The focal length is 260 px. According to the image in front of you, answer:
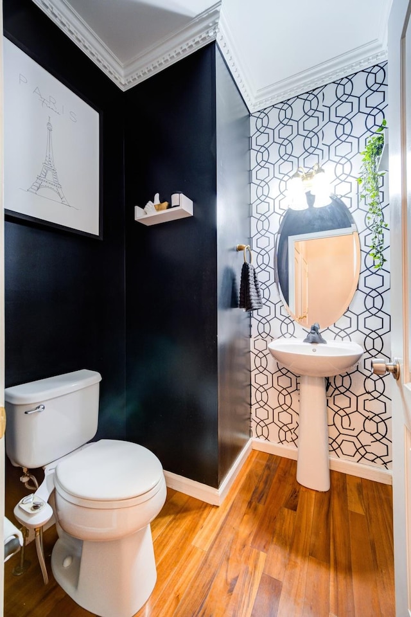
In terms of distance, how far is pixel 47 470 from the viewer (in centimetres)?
112

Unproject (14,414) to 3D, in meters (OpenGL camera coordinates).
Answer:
(-0.78, -0.43, -1.06)

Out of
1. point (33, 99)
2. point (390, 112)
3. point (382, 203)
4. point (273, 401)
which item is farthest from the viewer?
point (273, 401)

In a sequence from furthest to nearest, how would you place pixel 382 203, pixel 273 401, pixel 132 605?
pixel 273 401 → pixel 382 203 → pixel 132 605

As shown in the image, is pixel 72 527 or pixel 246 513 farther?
pixel 246 513

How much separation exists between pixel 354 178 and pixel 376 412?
1.44 metres

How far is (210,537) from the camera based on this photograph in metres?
1.26

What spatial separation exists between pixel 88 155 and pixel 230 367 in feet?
4.83

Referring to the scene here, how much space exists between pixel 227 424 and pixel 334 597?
784 millimetres

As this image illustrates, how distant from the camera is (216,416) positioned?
1421 millimetres

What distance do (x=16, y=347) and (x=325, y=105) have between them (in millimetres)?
2271

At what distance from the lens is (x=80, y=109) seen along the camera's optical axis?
142 cm

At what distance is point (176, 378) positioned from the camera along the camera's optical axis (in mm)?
1540

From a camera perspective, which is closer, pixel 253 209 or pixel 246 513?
pixel 246 513

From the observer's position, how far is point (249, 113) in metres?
1.93

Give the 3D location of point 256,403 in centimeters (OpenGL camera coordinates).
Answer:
(38, -70, -194)

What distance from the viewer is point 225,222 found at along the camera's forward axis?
1.51 m

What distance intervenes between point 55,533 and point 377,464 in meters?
1.82

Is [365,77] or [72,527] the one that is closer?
[72,527]

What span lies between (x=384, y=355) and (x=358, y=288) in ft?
1.40

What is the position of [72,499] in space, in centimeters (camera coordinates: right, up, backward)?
(-46, -67, -91)

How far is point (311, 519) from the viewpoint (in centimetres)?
136

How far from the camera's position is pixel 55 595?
3.31 feet
